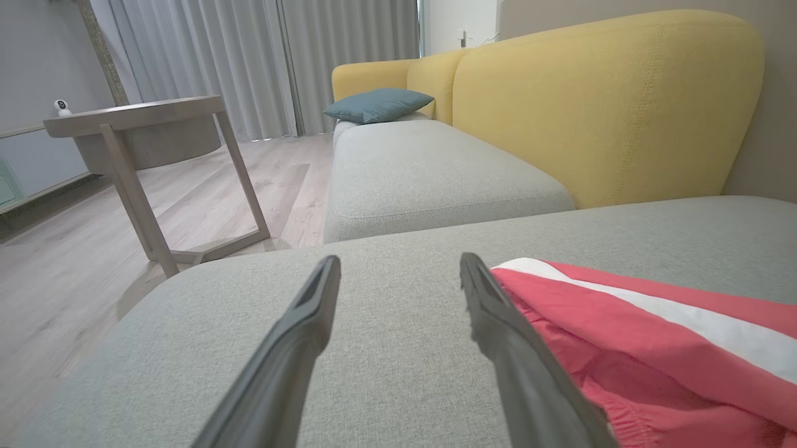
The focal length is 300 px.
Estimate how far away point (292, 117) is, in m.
3.40
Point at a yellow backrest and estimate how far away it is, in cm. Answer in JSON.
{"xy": [615, 98], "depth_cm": 58.3}
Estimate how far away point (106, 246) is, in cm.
132.7
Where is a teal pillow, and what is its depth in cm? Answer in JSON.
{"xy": [377, 106], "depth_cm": 159.5}
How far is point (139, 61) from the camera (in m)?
2.97
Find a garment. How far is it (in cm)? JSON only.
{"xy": [676, 355], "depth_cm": 17.3}
